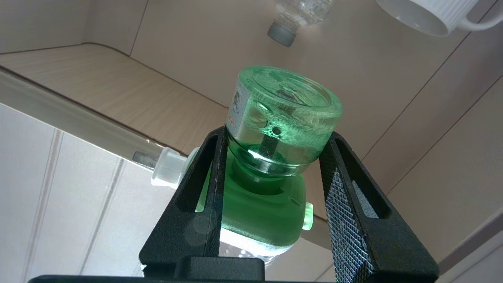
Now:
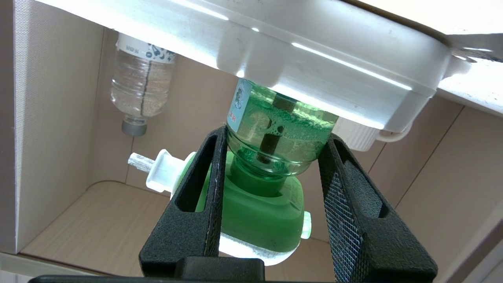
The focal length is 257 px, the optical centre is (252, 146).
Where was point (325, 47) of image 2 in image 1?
out of view
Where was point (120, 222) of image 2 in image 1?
[120, 82]
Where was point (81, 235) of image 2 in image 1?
[70, 74]
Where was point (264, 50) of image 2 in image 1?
out of view
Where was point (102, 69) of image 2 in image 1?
out of view
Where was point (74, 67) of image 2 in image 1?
out of view
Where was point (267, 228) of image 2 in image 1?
moved
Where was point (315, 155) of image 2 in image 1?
on the gripper
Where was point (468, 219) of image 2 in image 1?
out of view
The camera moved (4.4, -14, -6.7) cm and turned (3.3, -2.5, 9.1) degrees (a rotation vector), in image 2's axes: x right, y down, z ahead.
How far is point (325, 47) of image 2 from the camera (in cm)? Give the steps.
Same point in image 1: out of view, so can't triangulate
Depth ≈ 6.9 cm
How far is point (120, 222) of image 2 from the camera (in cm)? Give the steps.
Same point in image 1: (120, 82)
Lens distortion: small
Without the rotation = (120, 82) rotated by (-3.3, 2.5, -9.1) degrees = (128, 119)
Shift in y = 119 − 222 = -103 px
Pixels from centre = 119 − 146 = -27 px
Depth = (focal length × move down − pixels from centre × move ahead) / shift = (257 × (-14) − (-27) × (-6.7)) / (-103) = (-3598 − 180.9) / (-103) = -3778.9 / (-103) = 36.7 cm
